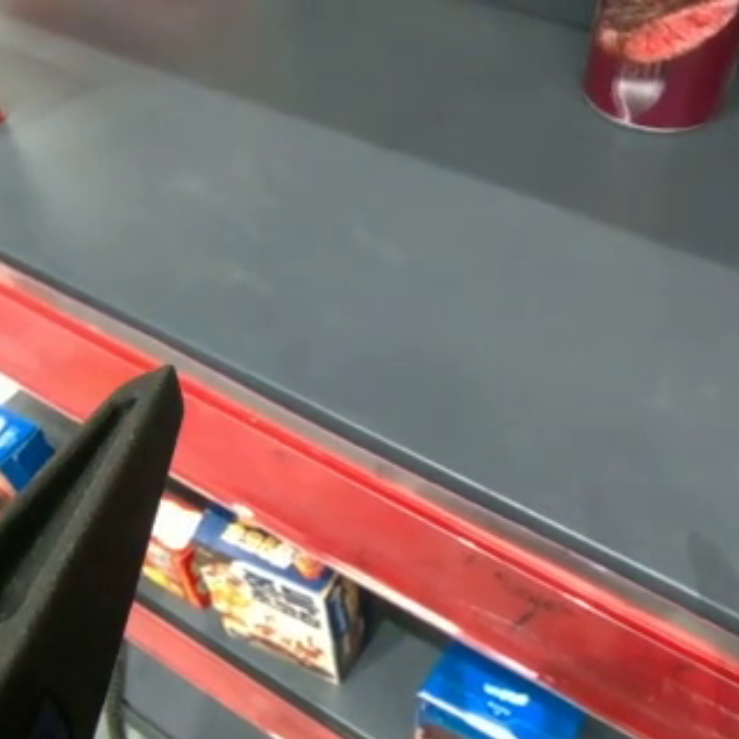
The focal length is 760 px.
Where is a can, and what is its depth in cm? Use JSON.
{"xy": [668, 42], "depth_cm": 34.4}
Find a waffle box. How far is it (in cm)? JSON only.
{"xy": [284, 603], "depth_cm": 56.1}
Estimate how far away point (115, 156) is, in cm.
35.3
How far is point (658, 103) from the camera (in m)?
0.364
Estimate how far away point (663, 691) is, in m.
0.253
